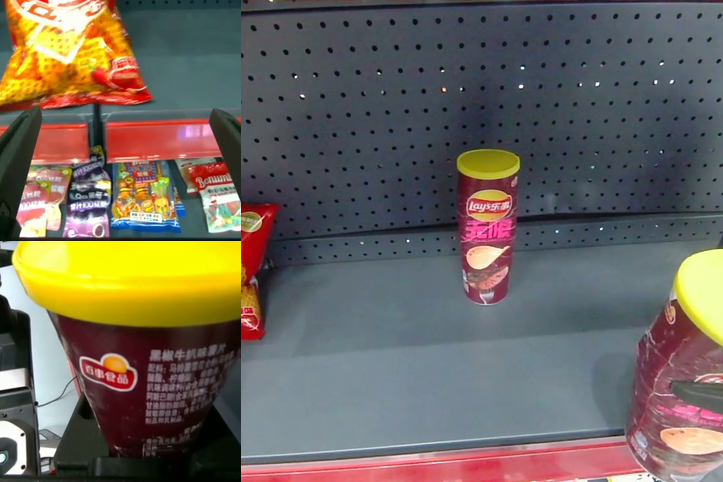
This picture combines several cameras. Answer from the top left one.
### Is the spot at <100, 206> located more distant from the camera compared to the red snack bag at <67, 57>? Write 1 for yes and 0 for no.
1

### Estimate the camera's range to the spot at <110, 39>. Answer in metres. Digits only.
0.190

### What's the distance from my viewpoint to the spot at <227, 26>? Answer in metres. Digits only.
0.353

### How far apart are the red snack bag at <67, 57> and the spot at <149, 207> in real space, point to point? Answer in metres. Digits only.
0.412

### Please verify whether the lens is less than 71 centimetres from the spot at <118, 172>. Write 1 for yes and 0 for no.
1

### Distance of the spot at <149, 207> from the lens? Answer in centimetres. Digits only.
49.1

